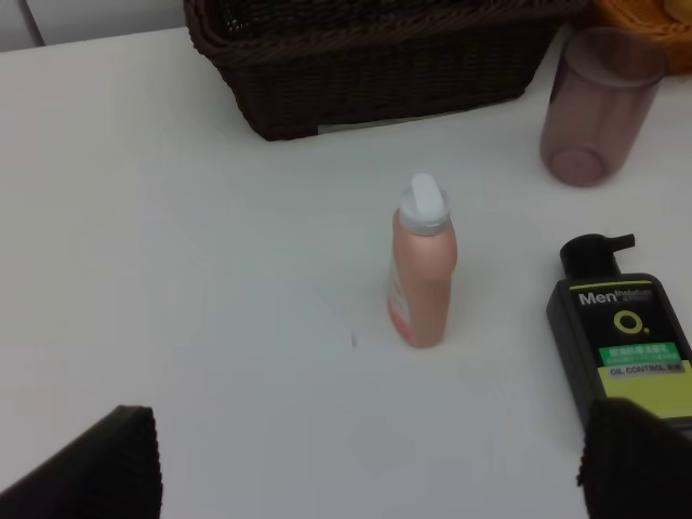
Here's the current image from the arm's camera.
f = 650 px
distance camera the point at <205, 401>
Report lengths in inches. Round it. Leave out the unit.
16

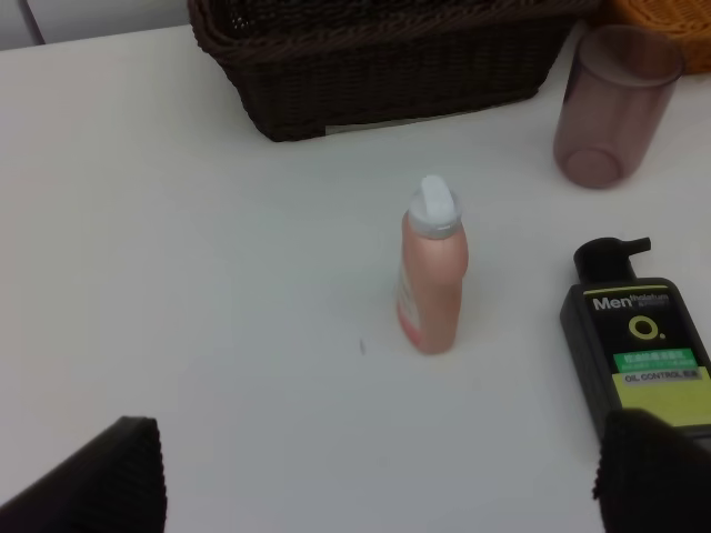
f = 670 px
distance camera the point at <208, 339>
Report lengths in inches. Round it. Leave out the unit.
17

